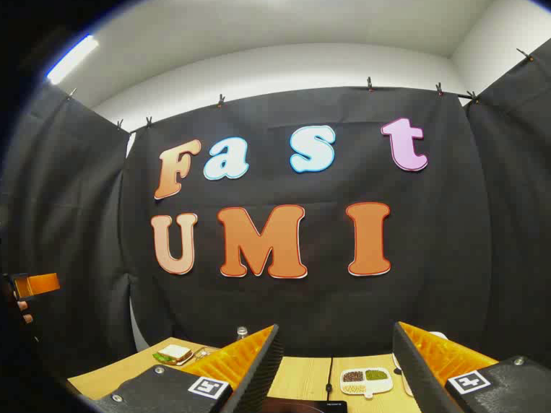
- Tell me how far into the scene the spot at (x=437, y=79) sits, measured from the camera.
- 93.9 centimetres
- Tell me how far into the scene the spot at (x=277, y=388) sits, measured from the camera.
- 50.2 centimetres
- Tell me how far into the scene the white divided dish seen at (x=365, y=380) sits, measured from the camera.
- 45.9 centimetres
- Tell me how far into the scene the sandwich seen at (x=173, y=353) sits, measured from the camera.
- 65.8 centimetres
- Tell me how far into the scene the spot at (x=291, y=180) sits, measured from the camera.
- 92.3 centimetres
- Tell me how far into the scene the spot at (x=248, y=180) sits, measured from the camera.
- 96.9 centimetres
